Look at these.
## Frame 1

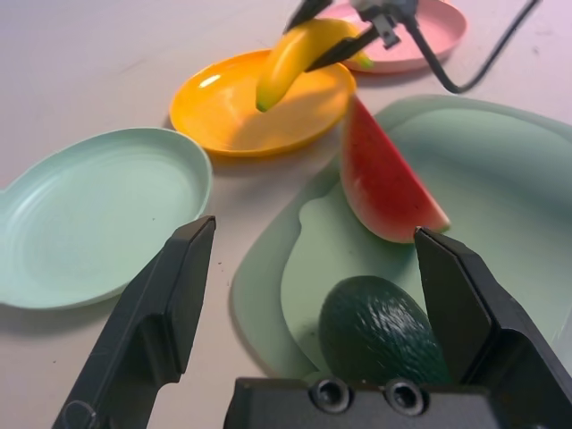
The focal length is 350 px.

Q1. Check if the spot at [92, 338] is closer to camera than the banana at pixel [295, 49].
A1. yes

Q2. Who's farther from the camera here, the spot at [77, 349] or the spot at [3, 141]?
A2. Farther: the spot at [3, 141]

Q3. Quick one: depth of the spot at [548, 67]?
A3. Maybe 0.367 m.

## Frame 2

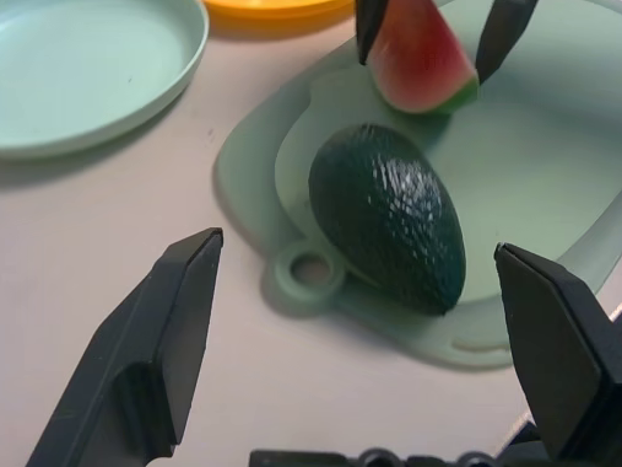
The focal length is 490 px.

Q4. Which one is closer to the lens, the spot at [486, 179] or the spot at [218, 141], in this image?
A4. It looks like the spot at [486, 179] is nearer.

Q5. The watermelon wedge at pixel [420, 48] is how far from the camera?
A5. The camera is 0.244 m from the watermelon wedge at pixel [420, 48].

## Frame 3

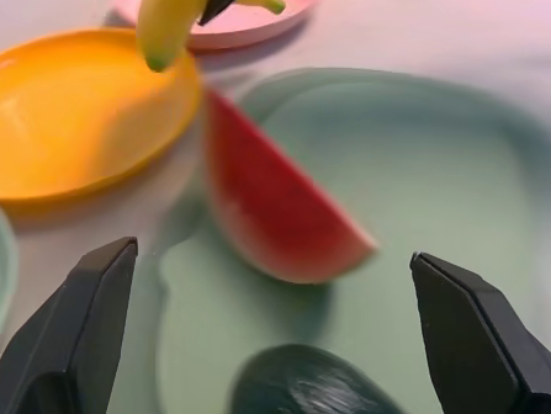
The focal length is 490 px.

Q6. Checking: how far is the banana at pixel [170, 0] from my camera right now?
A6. The banana at pixel [170, 0] sits about 0.293 m away.

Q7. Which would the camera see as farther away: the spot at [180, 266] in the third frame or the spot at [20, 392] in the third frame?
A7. the spot at [180, 266] in the third frame

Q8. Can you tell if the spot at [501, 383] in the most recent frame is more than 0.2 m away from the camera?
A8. no

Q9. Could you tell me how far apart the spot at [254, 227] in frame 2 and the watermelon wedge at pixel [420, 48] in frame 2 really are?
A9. The distance is about 0.126 m.

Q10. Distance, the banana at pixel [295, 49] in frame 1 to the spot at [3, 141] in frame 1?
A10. They're about 0.362 m apart.

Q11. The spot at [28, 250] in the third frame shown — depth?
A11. Somewhere near 0.281 m.

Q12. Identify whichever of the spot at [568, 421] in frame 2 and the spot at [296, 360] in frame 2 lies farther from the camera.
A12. Looks like the spot at [296, 360] in frame 2.

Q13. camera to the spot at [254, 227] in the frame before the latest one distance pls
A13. 0.262 m, roughly.

